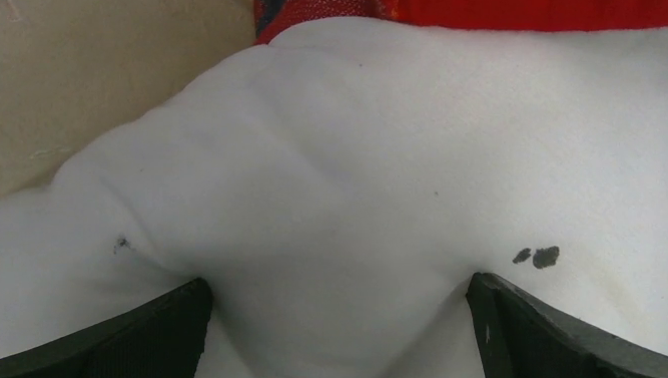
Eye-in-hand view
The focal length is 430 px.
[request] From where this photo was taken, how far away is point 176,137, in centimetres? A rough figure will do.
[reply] 14 centimetres
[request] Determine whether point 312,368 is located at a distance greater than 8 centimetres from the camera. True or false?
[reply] true
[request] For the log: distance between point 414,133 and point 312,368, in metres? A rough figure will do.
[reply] 0.08 metres
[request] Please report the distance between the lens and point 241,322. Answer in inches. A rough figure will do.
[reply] 6 inches
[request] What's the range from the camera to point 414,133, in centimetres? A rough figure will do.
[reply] 14 centimetres
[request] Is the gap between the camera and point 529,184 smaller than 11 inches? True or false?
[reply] true
